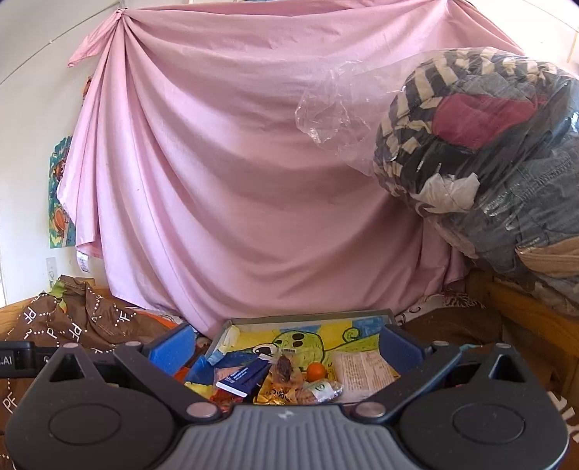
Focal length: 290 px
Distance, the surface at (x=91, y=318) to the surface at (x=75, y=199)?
That's roughly 36.6 cm.

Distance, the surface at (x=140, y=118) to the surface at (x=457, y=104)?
That's roughly 71.2 cm.

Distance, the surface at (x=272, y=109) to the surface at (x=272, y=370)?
That's roughly 54.2 cm.

